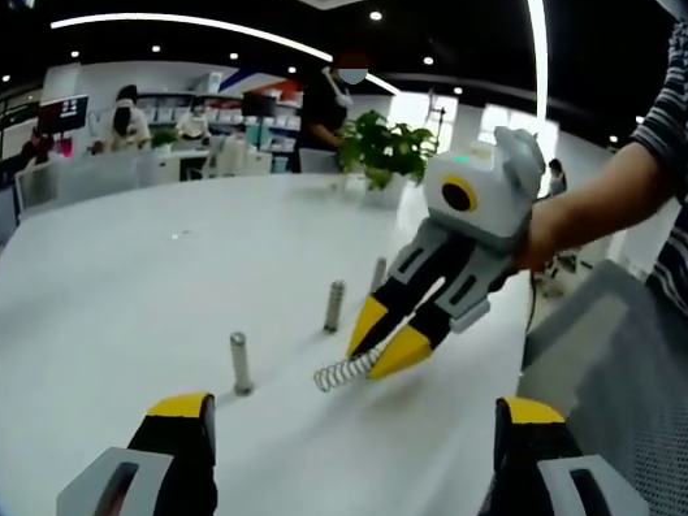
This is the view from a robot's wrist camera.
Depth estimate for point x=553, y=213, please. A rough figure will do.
0.19 m
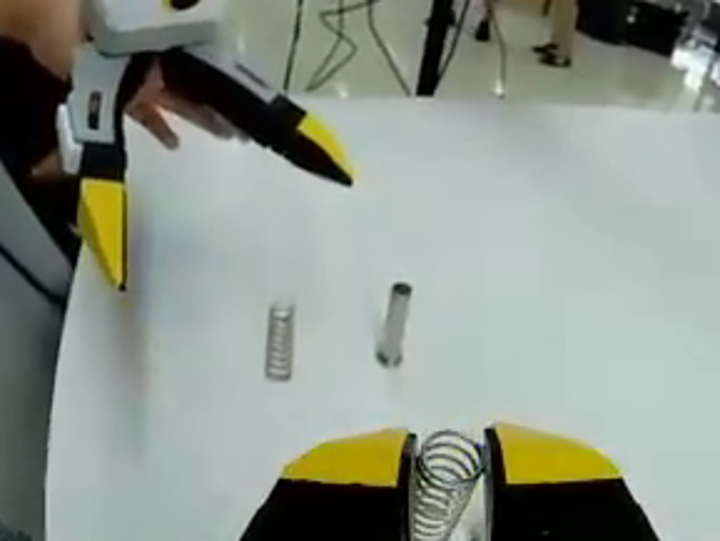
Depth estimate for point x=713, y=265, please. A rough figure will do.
0.42 m
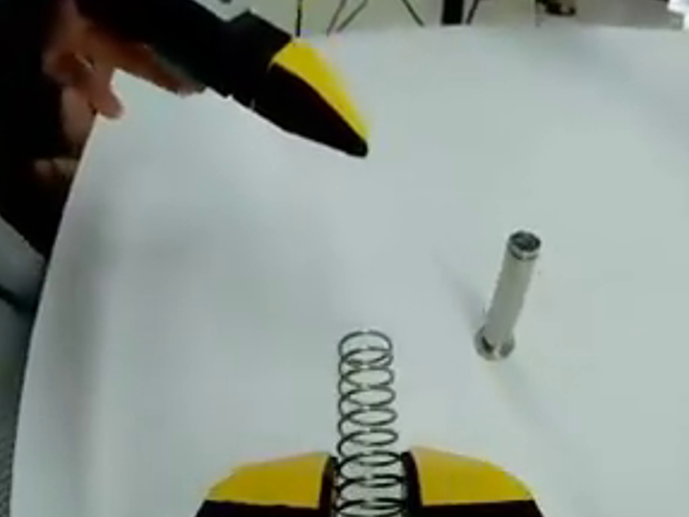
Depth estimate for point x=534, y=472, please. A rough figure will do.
0.16 m
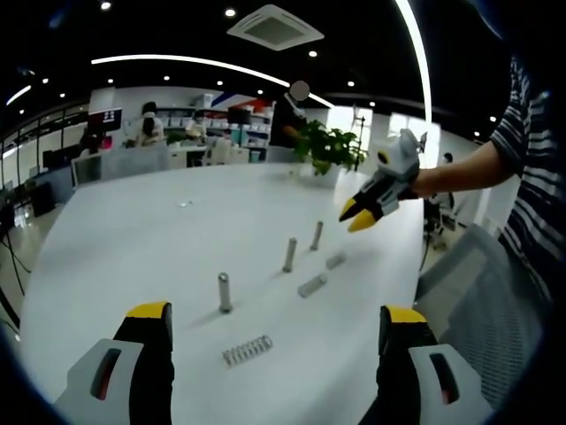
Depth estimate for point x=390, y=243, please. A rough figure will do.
0.43 m
